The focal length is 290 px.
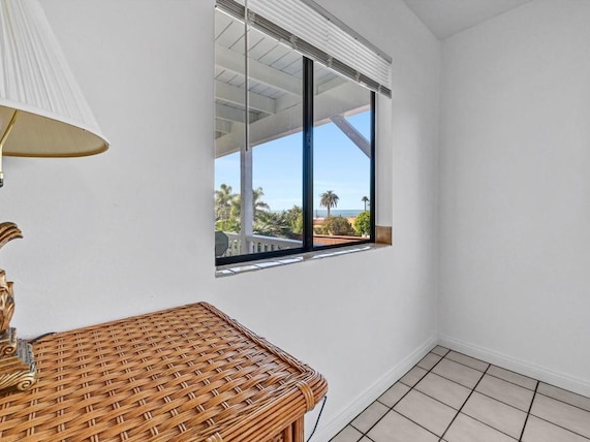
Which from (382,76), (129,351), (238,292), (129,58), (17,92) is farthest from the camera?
(382,76)

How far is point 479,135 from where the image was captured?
2209 mm

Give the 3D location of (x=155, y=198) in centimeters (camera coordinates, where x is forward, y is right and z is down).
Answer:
(89, -43, -7)

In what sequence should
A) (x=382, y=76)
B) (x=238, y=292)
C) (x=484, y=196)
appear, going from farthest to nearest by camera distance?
1. (x=484, y=196)
2. (x=382, y=76)
3. (x=238, y=292)

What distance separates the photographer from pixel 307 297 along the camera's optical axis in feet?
4.42

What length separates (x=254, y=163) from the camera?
1499 mm

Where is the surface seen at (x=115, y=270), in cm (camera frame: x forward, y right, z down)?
(82, -51, 14)

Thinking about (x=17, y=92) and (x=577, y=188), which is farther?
(x=577, y=188)

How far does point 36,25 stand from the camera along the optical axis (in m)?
0.42

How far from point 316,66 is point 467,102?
136 centimetres

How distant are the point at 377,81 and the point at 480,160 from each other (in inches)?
42.5

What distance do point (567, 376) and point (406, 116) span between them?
199 centimetres

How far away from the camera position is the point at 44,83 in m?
0.40

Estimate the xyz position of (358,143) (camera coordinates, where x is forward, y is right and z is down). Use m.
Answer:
(2.02, 0.44, -0.54)

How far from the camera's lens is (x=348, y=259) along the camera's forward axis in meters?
1.57

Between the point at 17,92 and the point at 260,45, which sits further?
the point at 260,45

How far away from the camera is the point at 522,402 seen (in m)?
1.75

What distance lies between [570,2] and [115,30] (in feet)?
8.51

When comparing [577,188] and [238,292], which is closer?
[238,292]

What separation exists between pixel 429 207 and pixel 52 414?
240 cm

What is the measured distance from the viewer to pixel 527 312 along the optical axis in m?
2.05

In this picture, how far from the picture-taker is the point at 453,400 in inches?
68.9

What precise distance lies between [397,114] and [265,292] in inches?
58.7
